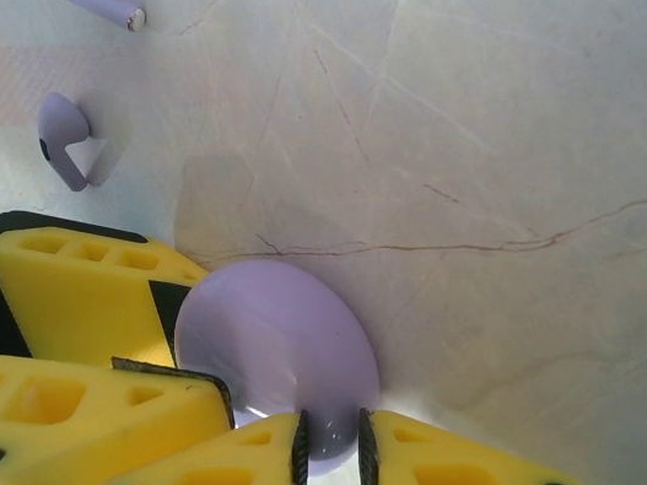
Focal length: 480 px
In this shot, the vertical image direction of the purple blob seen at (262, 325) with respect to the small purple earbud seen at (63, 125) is down.
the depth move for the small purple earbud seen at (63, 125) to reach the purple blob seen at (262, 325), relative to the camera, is closer
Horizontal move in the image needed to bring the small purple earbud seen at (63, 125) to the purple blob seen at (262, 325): right.
